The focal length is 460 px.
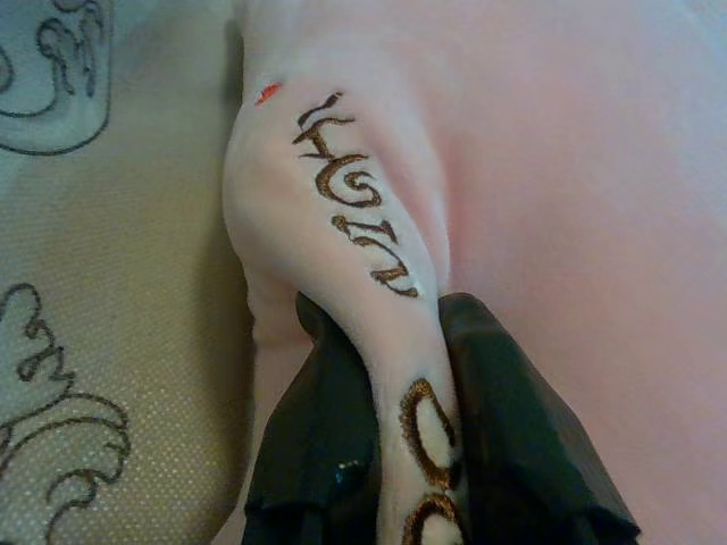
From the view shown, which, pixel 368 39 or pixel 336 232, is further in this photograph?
pixel 368 39

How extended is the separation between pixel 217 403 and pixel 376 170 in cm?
7.6

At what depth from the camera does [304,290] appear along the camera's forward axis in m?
0.08

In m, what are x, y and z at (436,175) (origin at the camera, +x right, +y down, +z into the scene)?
(0.016, -0.022, 0.104)

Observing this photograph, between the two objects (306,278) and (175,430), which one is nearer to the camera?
(306,278)

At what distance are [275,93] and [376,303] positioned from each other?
0.185ft

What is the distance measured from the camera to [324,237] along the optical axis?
0.257 feet

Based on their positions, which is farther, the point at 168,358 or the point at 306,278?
the point at 168,358

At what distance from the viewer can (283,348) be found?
0.377 feet

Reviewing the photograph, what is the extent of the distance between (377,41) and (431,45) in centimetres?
1.4

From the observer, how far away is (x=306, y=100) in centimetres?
9.8

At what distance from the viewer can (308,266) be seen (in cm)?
7.7

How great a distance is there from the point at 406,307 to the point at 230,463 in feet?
0.24

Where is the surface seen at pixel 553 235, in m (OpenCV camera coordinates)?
(0.041, -0.008, 0.102)

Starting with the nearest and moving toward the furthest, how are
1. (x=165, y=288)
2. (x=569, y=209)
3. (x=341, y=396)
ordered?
(x=341, y=396)
(x=569, y=209)
(x=165, y=288)

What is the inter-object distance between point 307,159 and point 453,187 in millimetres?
35

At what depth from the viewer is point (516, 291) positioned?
9.9 cm

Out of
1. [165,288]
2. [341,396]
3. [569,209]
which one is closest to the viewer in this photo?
[341,396]

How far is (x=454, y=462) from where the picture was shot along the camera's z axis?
63 mm

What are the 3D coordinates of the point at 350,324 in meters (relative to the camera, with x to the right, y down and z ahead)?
(-0.003, 0.008, 0.070)

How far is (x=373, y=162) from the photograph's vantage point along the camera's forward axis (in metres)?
0.10

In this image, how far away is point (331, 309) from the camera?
0.239 feet

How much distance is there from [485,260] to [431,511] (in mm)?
56
